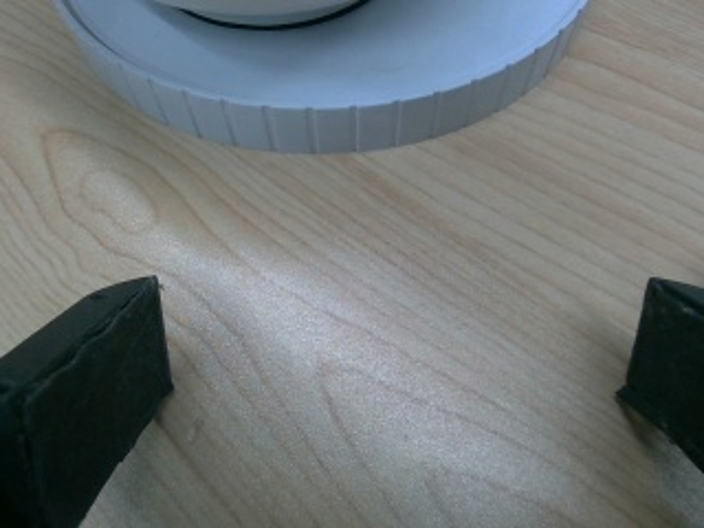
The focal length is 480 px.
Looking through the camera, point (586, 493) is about 8.6cm away.
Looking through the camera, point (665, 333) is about 7.4cm away.
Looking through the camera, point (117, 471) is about 8.9cm away.
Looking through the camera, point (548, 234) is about 11.1cm away.
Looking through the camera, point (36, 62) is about 14.0cm away.
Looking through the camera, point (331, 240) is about 11.1cm away.
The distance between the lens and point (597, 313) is 10.2cm.
